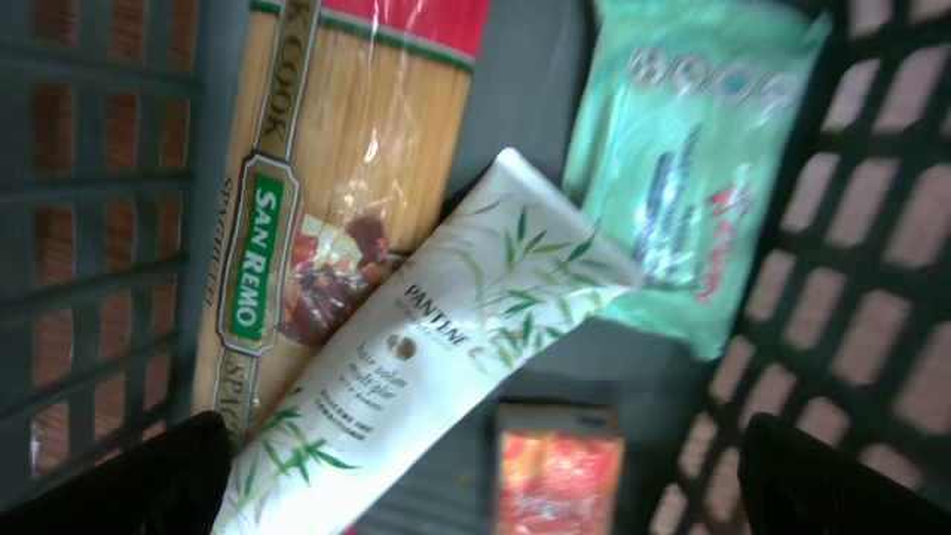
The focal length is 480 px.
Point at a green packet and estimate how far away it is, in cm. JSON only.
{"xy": [702, 66], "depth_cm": 17.3}
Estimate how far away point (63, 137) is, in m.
0.14
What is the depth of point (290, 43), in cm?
16.8
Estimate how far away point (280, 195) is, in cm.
18.1
